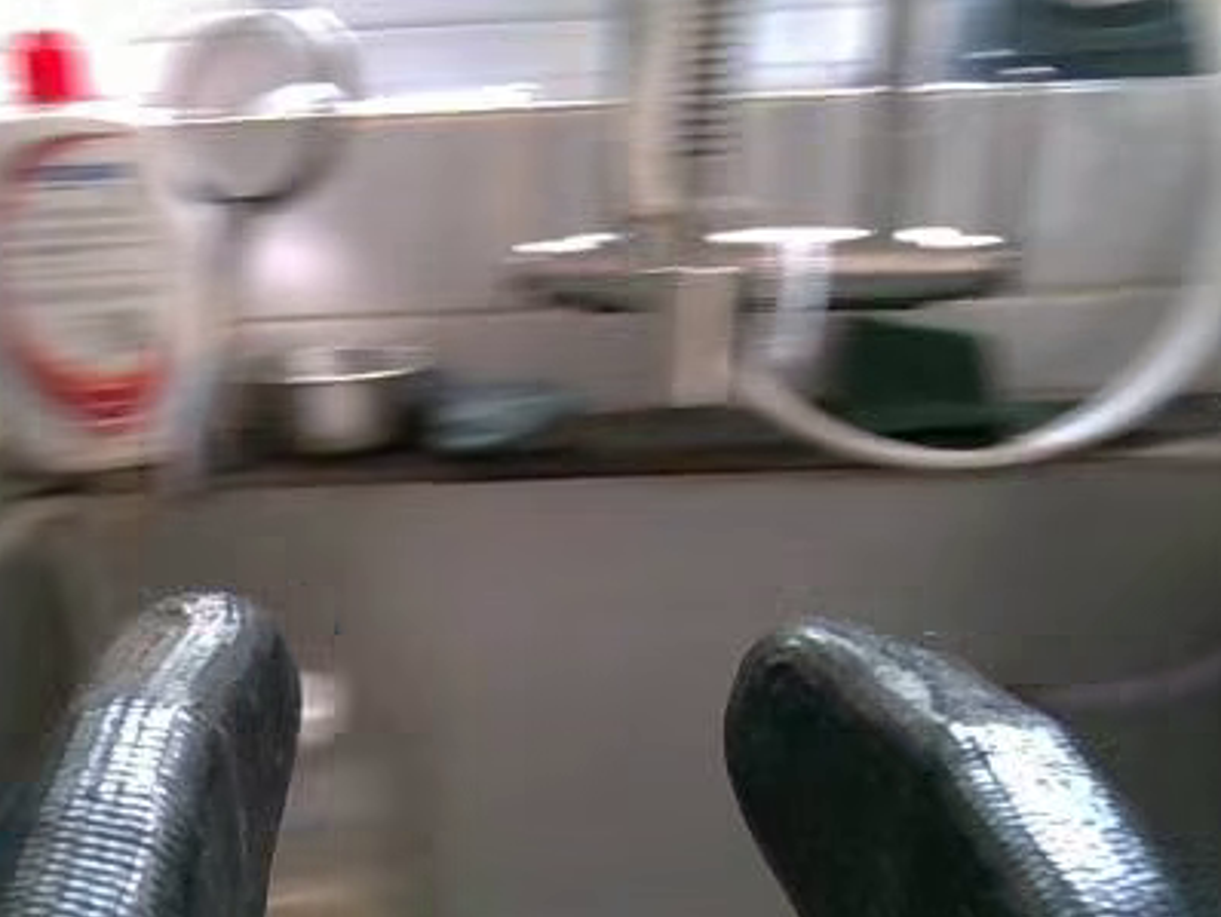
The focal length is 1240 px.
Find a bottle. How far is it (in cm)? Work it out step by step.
Location: (75, 262)
Edges: (45, 30), (100, 472)
Apparent size = √((100 − 45)² + (472 − 30)²) = 445 px
Real size ≈ 15.8 cm
Distance = focal length × real size ÷ apparent size = 1240 × 15.8 ÷ 445 = 44.0 cm
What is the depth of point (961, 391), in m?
0.474
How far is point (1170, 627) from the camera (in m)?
0.473
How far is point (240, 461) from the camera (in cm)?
46.8
